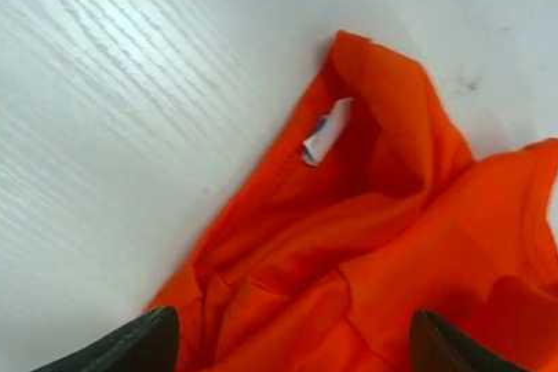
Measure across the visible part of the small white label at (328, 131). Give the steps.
Physical size: about 2.9 cm
Endpoints: (306, 160), (351, 101)
Apparent size = sqrt((351 - 306)^2 + (160 - 101)^2) = 74 px
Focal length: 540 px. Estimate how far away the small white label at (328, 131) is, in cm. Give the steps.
Distance from the camera = focal length * physical size / apparent size = 540 * 2.9 / 74 = 21.2 cm
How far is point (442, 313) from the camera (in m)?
0.241
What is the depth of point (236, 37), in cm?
20.5
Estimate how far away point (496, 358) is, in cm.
10.4
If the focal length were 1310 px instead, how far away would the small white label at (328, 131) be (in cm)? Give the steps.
Distance from the camera = focal length * physical size / apparent size = 1310 * 2.9 / 74 = 51.3 cm
